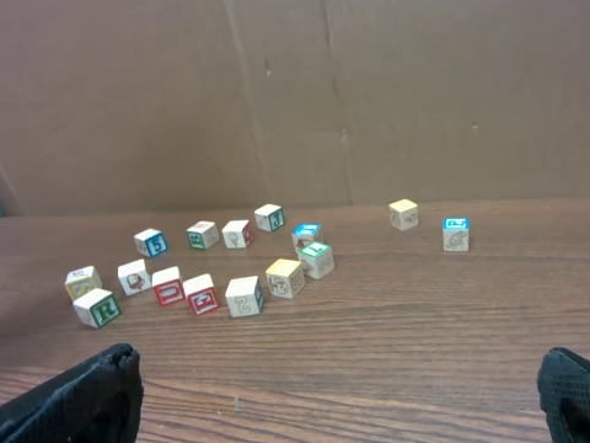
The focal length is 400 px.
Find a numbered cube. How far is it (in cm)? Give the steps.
Pixel: (245, 291)
Endpoints: (241, 279), (246, 315)
Size in the image = sqrt((246 - 241)^2 + (315 - 279)^2) = 36 px
Actual size: about 3.9 cm
Depth = focal length * actual size / size in the image = 400 * 3.9 / 36 = 43.3 cm
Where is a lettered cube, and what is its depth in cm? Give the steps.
Pixel: (455, 225)
Endpoints: (456, 218), (456, 250)
Size in the image = 250 - 218 = 32 px
Actual size: about 3.8 cm
Depth = focal length * actual size / size in the image = 400 * 3.8 / 32 = 47.5 cm
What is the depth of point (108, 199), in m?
0.806
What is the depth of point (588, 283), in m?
0.396
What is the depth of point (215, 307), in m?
0.440
